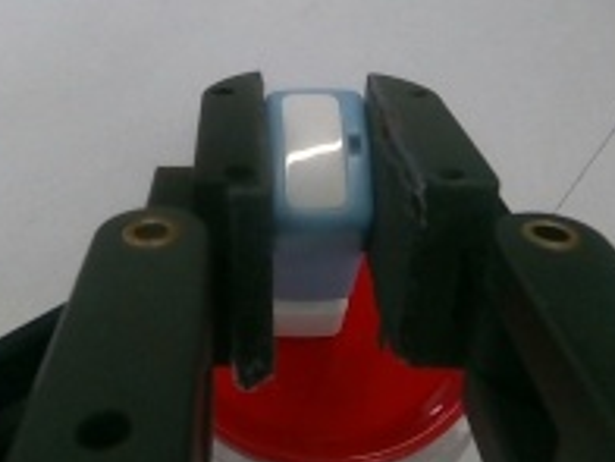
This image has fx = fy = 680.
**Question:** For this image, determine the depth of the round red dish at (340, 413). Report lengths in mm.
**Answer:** roughly 133 millimetres

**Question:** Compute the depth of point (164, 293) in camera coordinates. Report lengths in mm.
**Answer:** roughly 68 millimetres

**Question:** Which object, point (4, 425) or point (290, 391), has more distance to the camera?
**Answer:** point (290, 391)

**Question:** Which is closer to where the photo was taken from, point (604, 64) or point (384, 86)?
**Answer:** point (384, 86)

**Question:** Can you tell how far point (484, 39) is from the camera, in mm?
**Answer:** roughly 196 millimetres

